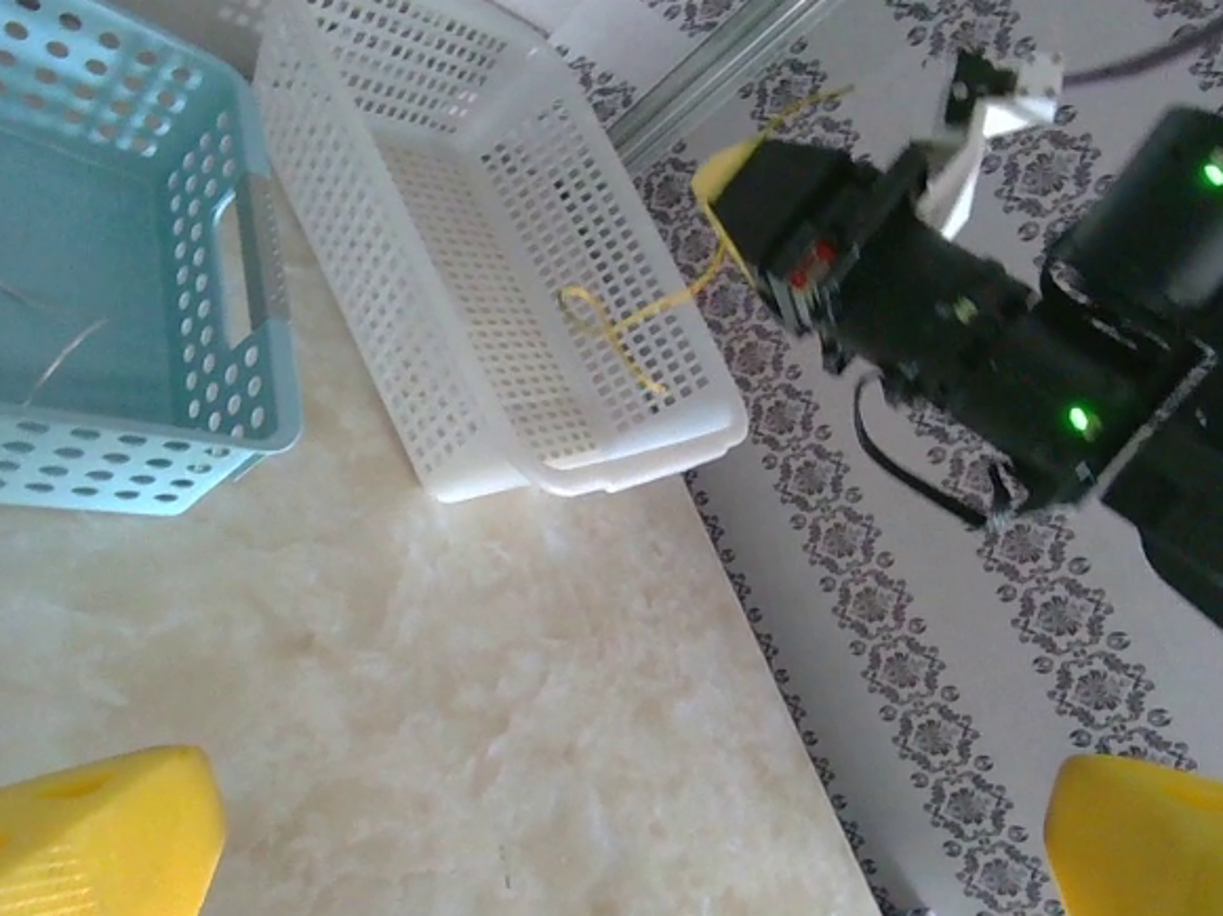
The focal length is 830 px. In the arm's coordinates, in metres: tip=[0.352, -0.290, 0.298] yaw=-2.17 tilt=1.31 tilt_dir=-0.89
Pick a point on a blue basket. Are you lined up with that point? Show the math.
Blue basket: at (262, 295)
Where the gripper would land, going straight down: below the picture
Error right in the picture ≈ -0.025 m
Error up in the picture ≈ 0.252 m
Picture right, in the arm's axes = (cos(yaw), sin(yaw)) = (cos(-2.17), sin(-2.17)) = (-0.564, -0.826)
Picture up, in the arm's axes = (-sin(yaw), cos(yaw)) = (0.826, -0.564)
Move = error right * picture right + error up * picture up = -0.025 * (-0.564, -0.826) + 0.252 * (0.826, -0.564) = (0.222, -0.121) m
Target = tip + move = (0.352, -0.290) + (0.222, -0.121) = (0.574, -0.411) m
Length of the move = sqrt(0.222^2 + (-0.121)^2) = 0.253 m
Lined up (within 0.02 m)? 0.253 >= 0.02, so no
